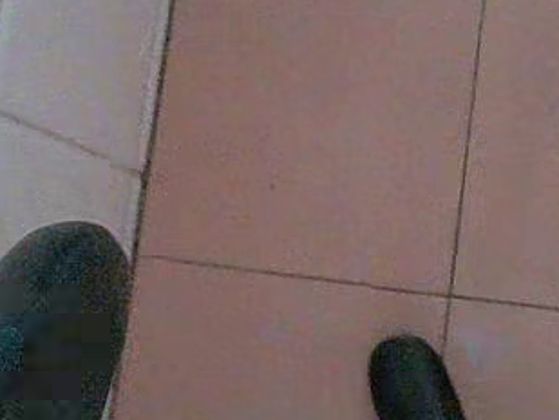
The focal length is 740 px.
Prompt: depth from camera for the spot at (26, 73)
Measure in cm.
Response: 47.4 centimetres

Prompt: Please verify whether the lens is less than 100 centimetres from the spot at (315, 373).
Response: yes

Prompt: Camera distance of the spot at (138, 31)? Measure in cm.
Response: 67.1 centimetres

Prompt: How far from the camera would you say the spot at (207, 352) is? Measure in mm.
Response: 691 millimetres

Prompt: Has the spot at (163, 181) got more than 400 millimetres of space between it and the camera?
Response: yes

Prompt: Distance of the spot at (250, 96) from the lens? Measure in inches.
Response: 28.0 inches

